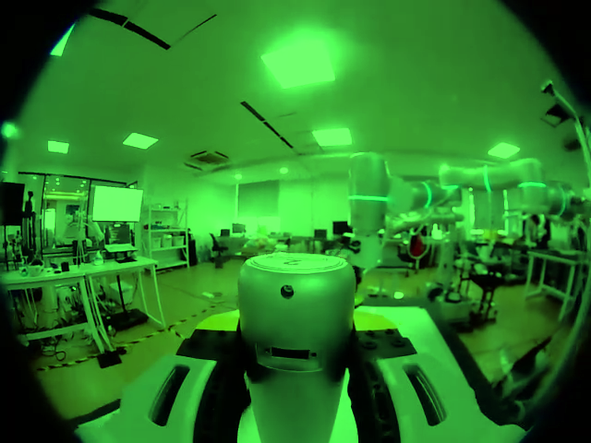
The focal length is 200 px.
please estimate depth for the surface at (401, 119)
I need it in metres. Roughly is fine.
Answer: About 2.3m.
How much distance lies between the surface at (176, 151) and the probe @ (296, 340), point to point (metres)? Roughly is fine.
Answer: About 4.3m.
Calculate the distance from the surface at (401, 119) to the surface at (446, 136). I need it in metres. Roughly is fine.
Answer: About 1.1m.
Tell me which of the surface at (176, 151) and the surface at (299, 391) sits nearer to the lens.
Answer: The surface at (299, 391).
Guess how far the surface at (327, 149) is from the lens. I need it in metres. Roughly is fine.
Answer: About 3.8m.
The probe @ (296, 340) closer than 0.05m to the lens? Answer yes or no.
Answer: No.
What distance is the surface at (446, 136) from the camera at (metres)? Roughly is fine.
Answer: About 2.5m.
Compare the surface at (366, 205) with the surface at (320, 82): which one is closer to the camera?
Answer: The surface at (366, 205).
